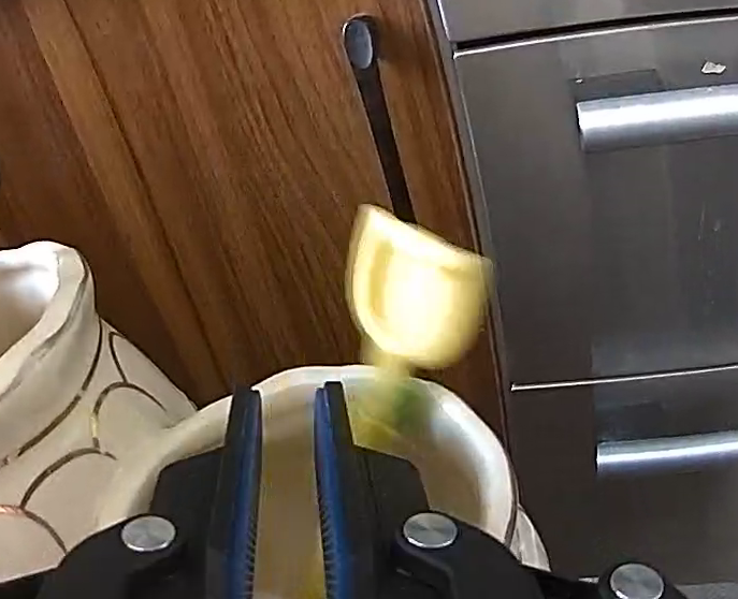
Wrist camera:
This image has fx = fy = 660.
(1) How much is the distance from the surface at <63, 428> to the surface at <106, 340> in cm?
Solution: 2.9 cm
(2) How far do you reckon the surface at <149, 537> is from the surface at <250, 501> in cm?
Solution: 1.7 cm
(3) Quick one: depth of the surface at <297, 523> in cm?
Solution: 13.0 cm
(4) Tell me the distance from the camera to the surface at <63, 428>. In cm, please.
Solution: 12.5 cm
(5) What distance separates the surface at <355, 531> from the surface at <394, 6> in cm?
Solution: 25.8 cm
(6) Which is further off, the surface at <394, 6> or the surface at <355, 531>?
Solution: the surface at <394, 6>
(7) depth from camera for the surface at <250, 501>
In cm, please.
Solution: 8.9 cm
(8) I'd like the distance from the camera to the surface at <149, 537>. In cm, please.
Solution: 7.6 cm
